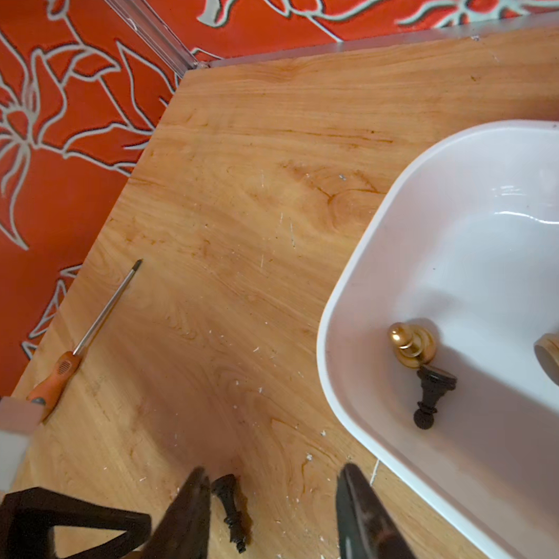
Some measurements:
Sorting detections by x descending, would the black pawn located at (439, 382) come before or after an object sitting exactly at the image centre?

before

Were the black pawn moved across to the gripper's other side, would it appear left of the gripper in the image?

yes

